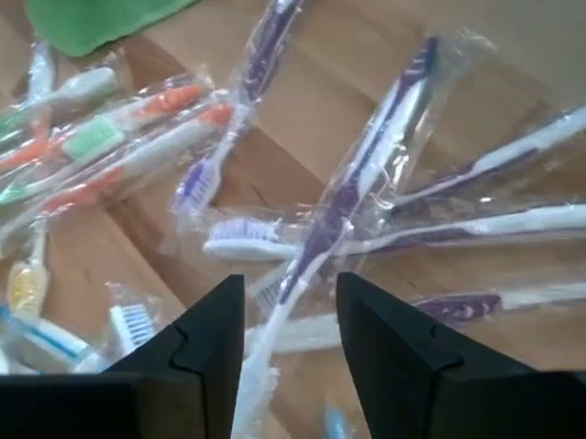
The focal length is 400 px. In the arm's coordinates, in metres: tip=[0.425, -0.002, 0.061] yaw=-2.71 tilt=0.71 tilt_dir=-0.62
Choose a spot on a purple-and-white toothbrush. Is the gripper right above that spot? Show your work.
Purple-and-white toothbrush: at (331, 232)
Where the gripper would land: (343, 297)
Gap right in the image ≈ -0.002 m
Gap up in the image ≈ 0.026 m
Image right, in the arm's axes = (cos(yaw), sin(yaw)) = (cos(-2.71), sin(-2.71)) = (-0.908, -0.418)
Image up, in the arm's axes = (-sin(yaw), cos(yaw)) = (0.418, -0.908)
Move = gap right · image right + gap up · image up = -0.002 · (-0.908, -0.418) + 0.026 · (0.418, -0.908) = (0.013, -0.023) m
Target = tip + move = (0.425, -0.002) + (0.013, -0.023) = (0.438, -0.025) m
Distance to move = √(0.013² + (-0.023)²) = 0.026 m
Lined up (within 0.02 m)? 0.026 ≥ 0.02, so no
